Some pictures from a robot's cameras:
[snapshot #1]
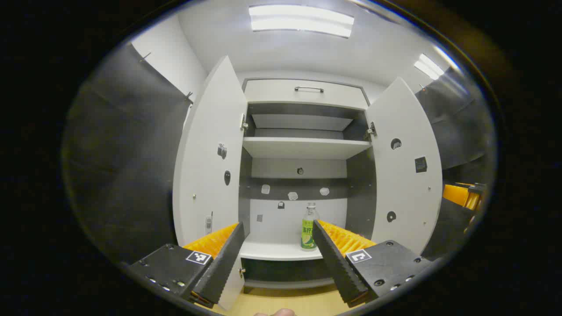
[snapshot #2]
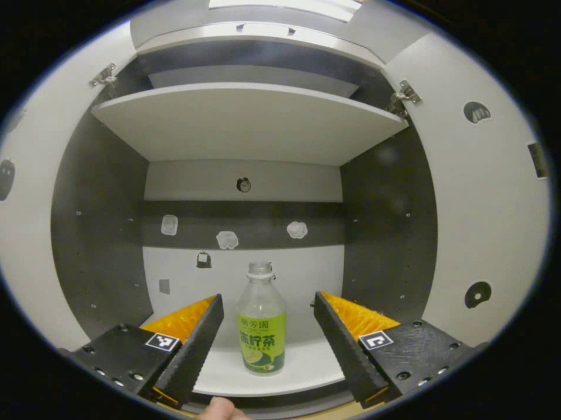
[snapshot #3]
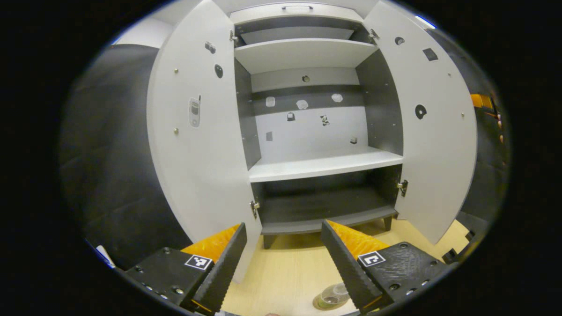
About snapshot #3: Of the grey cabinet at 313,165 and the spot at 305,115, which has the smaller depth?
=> the grey cabinet at 313,165
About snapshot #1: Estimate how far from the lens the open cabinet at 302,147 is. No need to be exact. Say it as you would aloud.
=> fifty-one centimetres
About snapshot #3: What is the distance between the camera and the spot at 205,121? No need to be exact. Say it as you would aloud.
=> twenty-one centimetres
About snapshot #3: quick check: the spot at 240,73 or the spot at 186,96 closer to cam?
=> the spot at 186,96
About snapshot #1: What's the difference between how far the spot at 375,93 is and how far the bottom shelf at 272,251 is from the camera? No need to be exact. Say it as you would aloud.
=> one hundred twenty-eight centimetres
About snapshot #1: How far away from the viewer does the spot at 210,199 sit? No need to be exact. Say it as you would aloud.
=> twenty-three centimetres
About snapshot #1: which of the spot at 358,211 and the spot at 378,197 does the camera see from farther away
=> the spot at 358,211
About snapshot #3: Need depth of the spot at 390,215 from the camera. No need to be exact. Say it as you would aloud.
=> thirty-four centimetres
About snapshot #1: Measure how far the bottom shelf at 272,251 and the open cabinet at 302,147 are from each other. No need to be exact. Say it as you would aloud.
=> forty-five centimetres
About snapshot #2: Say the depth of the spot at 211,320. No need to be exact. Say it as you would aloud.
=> eleven centimetres
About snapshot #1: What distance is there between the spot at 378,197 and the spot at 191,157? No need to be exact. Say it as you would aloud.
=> fifty-two centimetres
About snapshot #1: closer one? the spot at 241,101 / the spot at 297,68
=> the spot at 241,101
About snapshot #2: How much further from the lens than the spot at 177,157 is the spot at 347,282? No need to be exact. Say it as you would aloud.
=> six centimetres
